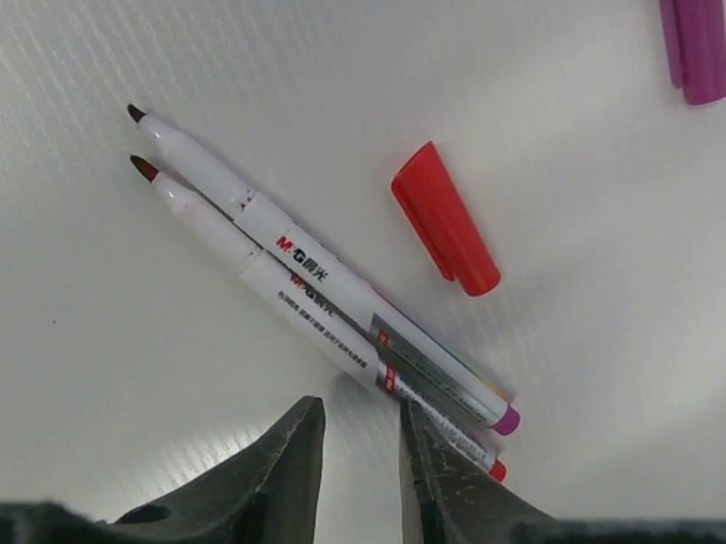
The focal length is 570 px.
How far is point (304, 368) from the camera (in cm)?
15.8
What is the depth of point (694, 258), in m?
0.177
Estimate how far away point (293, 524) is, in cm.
10.5
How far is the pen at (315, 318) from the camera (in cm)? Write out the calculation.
Actual span: about 1.0 cm
Edges: (302, 333), (328, 305)
Apparent span = sqrt((328 - 302)^2 + (333 - 305)^2) = 38 px
Distance = focal length * actual span / apparent span = 570 * 1.0 / 38 = 15.0 cm
